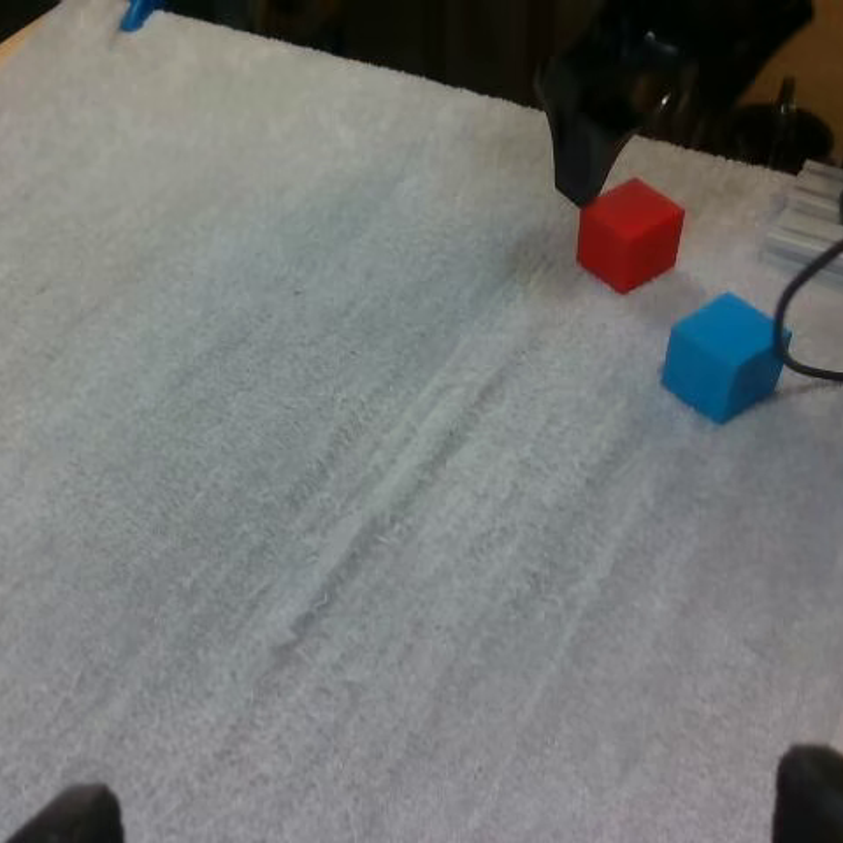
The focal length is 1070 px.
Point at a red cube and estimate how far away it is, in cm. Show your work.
Position in the image: (629, 232)
Edge pixels: (599, 278), (659, 192)
Apparent span = sqrt((659 - 599)^2 + (278 - 192)^2) = 105 px
True span ≈ 5.4 cm
Depth = focal length * true span / apparent span = 1070 * 5.4 / 105 = 55.0 cm
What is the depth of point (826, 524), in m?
0.472
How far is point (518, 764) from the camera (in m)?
0.411
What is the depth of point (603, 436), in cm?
51.5
